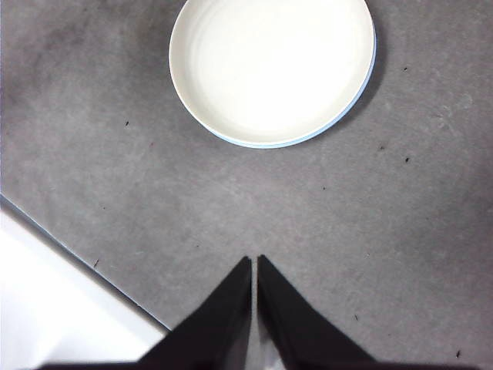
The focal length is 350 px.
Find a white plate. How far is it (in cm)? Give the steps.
Location: (271, 68)
Opposite edges: (171, 74), (370, 74)
Span in pixels = 370 - 171 = 199 px
Actual span ~ 20.3 cm
Depth = focal length * actual span / span in pixels = 350 * 20.3 / 199 = 35.7 cm
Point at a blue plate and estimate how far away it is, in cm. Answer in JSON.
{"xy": [366, 75], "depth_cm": 31.7}
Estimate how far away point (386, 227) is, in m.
0.309
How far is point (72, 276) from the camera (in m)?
0.373
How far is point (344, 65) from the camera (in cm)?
34.2
